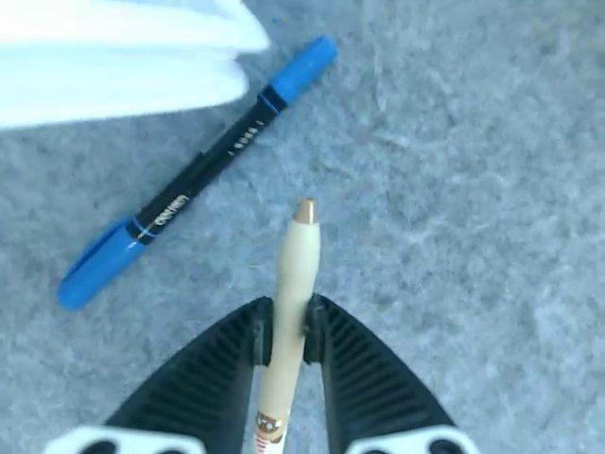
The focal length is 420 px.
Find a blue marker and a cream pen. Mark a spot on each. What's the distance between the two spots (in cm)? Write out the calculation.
Blue marker: pixel (199, 170), depth: about 15.3 cm
Cream pen: pixel (295, 266), depth: about 11.8 cm
Difference in the image plane: about 4.8 cm
Depth difference = 15.3 - 11.8 = 3.5 cm
Straight-line distance = sqrt(difference in the image plane^2 + depth difference^2) = sqrt(4.8^2 + 3.5^2) = 5.9 cm
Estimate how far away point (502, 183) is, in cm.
16.1
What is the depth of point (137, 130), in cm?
16.0
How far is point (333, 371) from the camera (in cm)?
9.9
